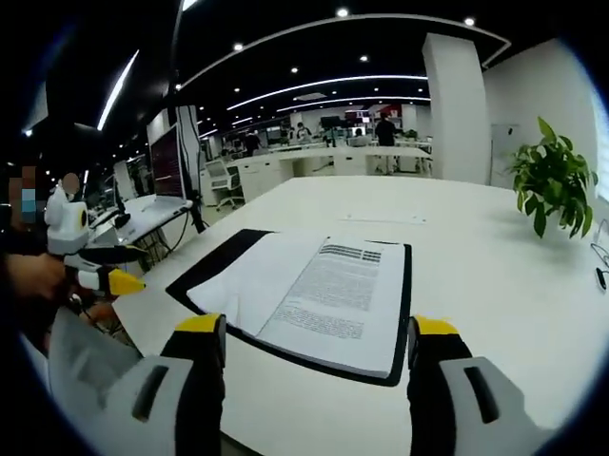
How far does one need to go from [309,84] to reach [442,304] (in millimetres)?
5492

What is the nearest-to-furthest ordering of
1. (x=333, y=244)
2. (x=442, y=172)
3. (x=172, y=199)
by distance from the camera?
1. (x=333, y=244)
2. (x=172, y=199)
3. (x=442, y=172)

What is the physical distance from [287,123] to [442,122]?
4767 mm

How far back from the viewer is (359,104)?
17.501ft

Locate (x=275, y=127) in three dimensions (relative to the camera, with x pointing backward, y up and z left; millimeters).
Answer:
(-5509, 3251, 1135)

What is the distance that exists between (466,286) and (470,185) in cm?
85.5

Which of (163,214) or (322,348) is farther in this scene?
(163,214)

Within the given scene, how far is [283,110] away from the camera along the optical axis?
209.67 inches

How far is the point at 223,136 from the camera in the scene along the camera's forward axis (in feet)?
16.51

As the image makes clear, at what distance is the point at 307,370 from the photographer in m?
0.20

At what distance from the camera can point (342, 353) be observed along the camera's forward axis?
212 millimetres

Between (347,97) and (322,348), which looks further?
(347,97)

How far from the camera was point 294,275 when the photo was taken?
36.8 cm

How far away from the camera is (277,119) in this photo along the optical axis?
5.39m

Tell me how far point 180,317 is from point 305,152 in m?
3.01

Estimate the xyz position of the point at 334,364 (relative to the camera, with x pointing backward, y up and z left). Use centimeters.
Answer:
(-20.3, -15.7, -2.6)

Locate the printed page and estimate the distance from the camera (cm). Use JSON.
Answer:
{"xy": [343, 290], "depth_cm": 31.5}

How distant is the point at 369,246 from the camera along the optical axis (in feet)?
1.39
